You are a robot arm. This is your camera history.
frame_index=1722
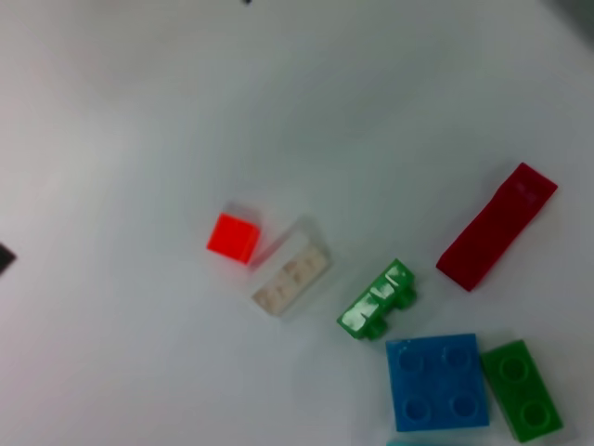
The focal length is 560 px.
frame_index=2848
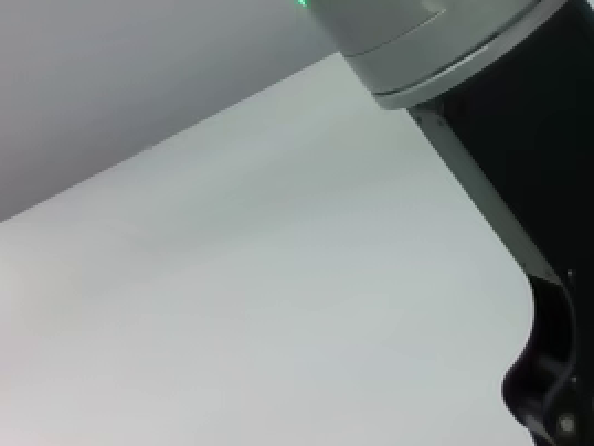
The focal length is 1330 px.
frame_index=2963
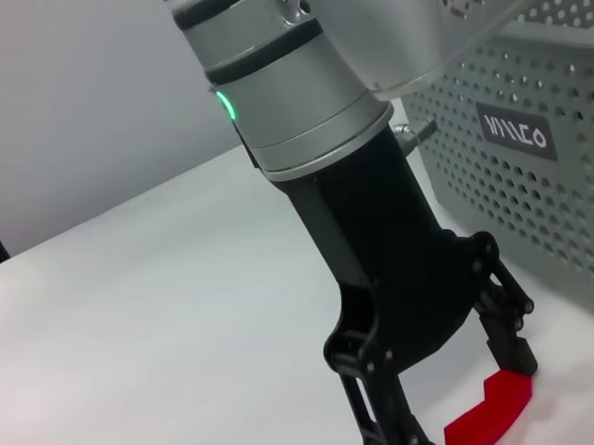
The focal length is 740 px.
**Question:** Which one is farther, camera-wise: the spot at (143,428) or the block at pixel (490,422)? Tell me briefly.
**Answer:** The more distant is the spot at (143,428).

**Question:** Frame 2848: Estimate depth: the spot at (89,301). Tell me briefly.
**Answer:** Somewhere near 637 millimetres.

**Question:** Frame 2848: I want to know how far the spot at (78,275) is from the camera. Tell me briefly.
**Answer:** I'd say 665 millimetres.

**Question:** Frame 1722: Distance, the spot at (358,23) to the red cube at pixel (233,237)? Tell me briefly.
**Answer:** 106 millimetres or so.

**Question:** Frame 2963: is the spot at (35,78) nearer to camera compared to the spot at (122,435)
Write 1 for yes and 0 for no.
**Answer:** 0

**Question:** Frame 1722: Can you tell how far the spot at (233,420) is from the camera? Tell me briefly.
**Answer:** Somewhere near 213 millimetres.

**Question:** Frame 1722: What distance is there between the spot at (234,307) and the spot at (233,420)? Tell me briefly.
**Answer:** roughly 42 millimetres

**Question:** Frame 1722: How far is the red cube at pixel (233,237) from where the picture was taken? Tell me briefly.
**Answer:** Its depth is about 220 millimetres.

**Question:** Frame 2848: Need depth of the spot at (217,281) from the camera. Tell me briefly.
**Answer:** The camera is 597 millimetres from the spot at (217,281).

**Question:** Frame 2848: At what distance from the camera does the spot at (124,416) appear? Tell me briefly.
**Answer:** I'd estimate 539 millimetres.

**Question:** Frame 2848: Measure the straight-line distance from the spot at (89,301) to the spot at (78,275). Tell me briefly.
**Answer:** Around 32 millimetres.

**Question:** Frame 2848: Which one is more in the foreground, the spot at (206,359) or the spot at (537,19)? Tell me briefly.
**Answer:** That's the spot at (537,19).

